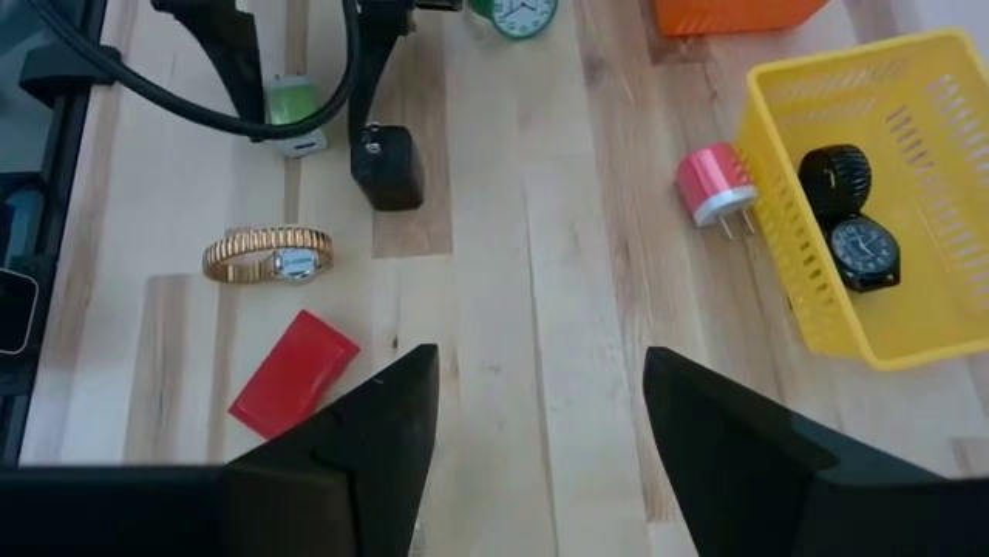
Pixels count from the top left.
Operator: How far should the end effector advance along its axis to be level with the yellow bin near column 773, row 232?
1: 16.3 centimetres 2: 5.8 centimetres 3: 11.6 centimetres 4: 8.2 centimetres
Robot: 1
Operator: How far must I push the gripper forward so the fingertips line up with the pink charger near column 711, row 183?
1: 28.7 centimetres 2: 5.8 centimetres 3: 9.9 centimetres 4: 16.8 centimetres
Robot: 4
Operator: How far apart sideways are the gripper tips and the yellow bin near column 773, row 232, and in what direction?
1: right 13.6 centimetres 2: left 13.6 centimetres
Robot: 1
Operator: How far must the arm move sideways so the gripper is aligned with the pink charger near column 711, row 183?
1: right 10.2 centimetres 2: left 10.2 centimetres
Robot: 1
